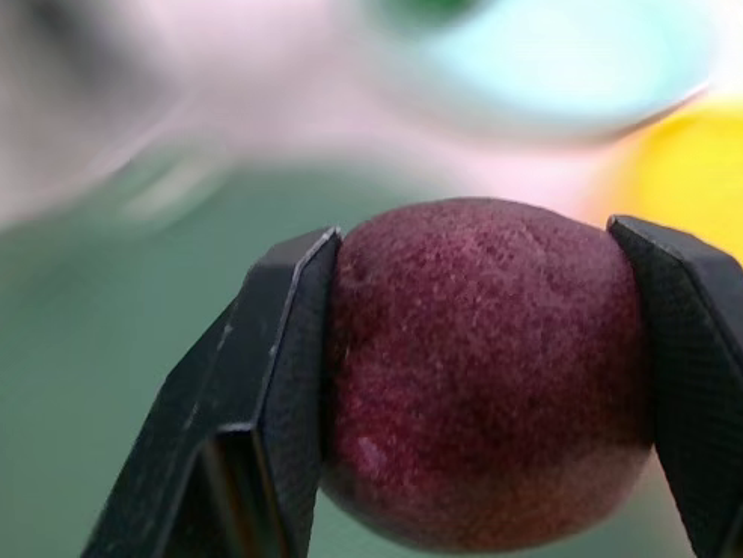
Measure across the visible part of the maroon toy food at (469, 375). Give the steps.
True size ≈ 4.3 cm
Opposite edges: (329, 375), (647, 375)
Apparent size = 647 − 329 = 318 px
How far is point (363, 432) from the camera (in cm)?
7.5
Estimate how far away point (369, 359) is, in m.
0.077
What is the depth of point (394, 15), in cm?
30.2
